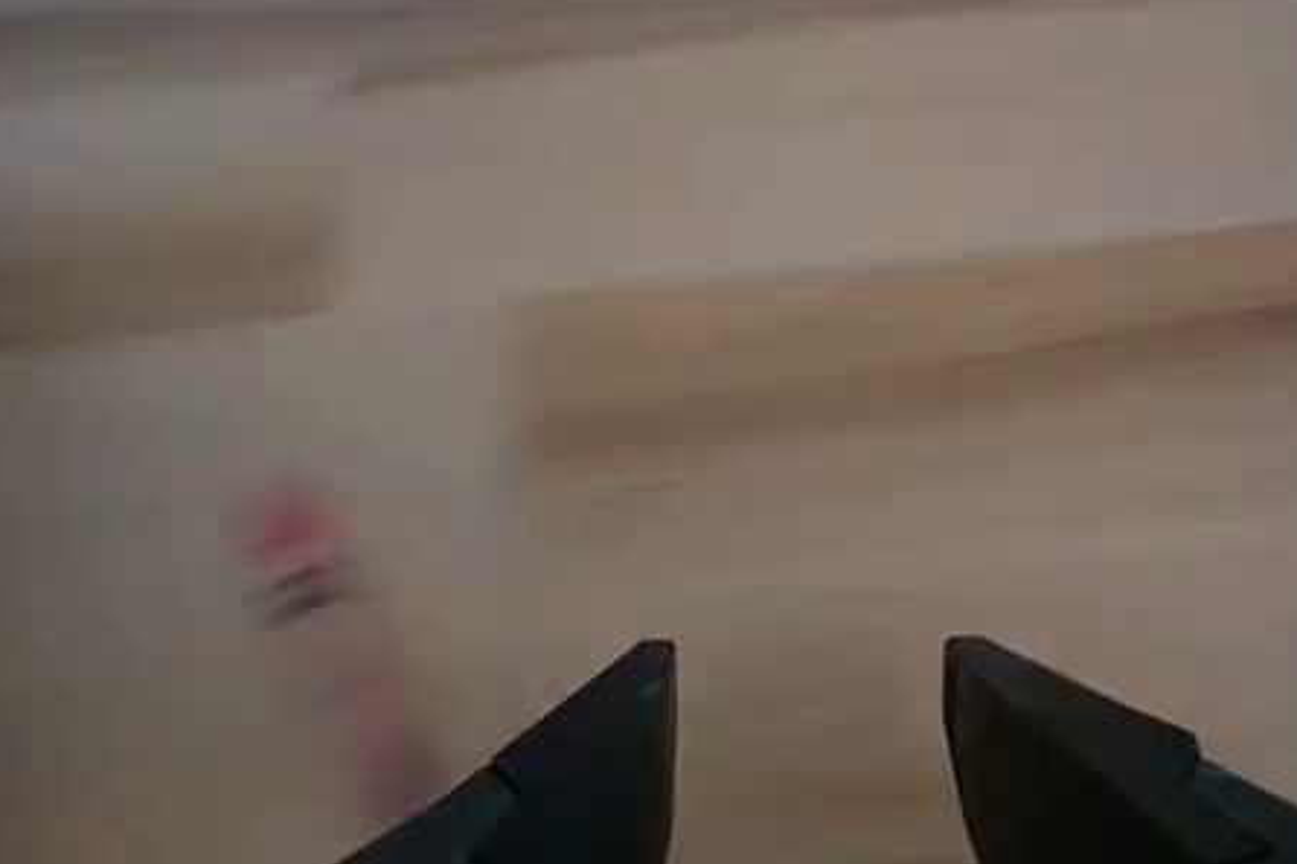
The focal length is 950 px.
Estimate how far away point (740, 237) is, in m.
0.155
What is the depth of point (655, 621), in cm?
14.5
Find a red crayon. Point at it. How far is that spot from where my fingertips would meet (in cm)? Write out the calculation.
Where the fingertips would meet: at (824, 676), depth ≈ 11.0 cm
Red crayon: at (324, 635), depth ≈ 14.6 cm
Forward = object depth - fingertip depth = 14.6 - 11.0 = 3.6 cm
Right of the fingertips ≈ -7.4 cm
Down from the fingertips ≈ 0.0 cm
Total distance = sqrt(forward^2 + right^2 + down^2) = sqrt(3.6^2 + (-7.4)^2 + 0.0^2) = 8.2 cm
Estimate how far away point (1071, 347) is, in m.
0.151
